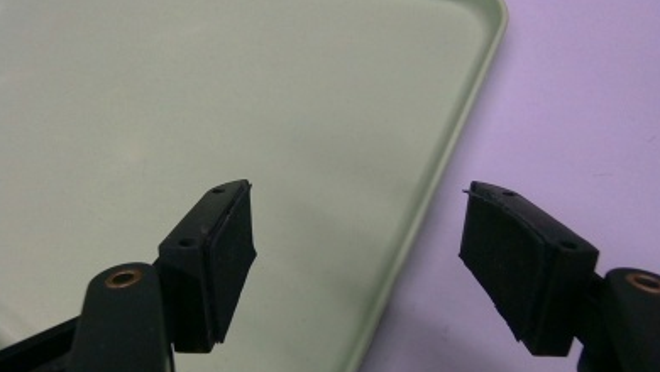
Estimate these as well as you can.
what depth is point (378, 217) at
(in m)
0.166

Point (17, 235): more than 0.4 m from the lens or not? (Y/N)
N.

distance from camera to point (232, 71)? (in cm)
21.6

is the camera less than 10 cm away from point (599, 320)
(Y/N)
Y.

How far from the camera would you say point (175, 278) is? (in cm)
7.0

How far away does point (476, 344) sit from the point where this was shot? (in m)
0.139

